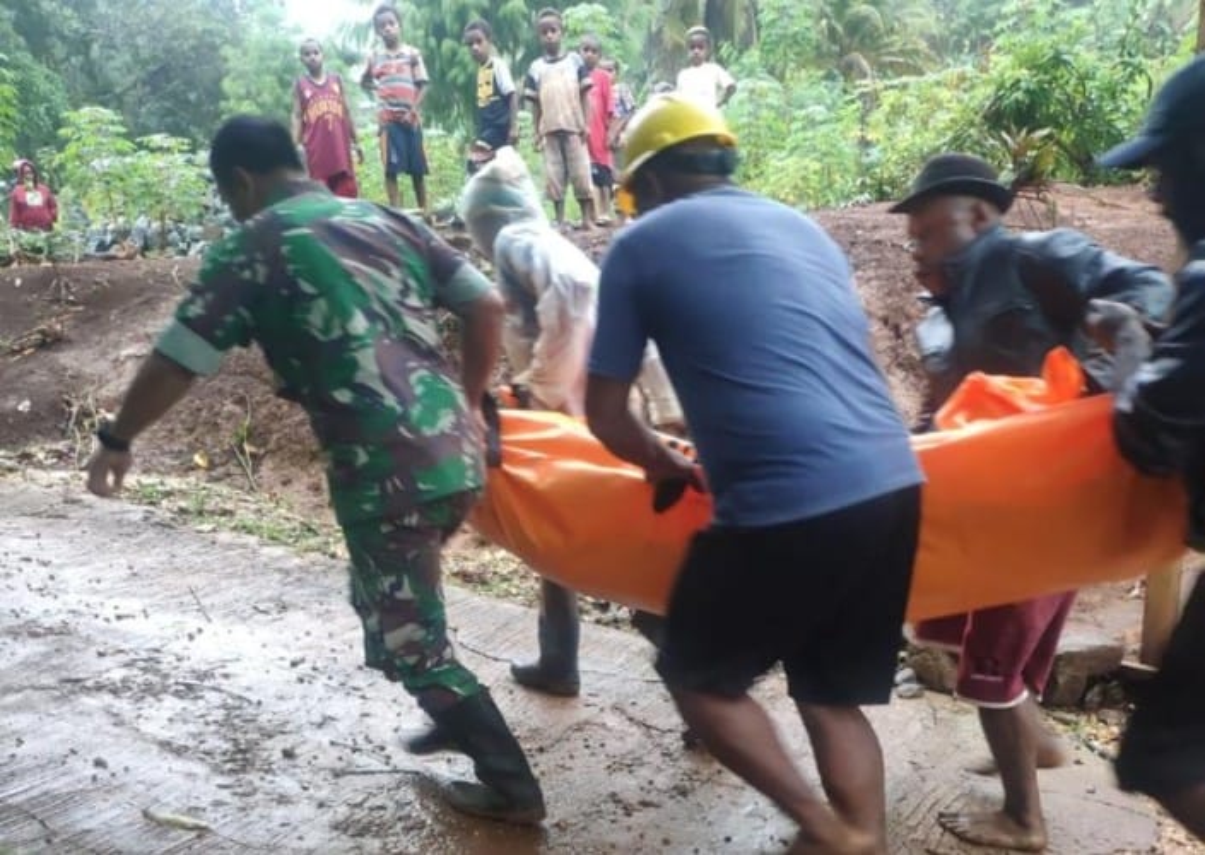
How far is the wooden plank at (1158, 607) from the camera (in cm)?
401.2
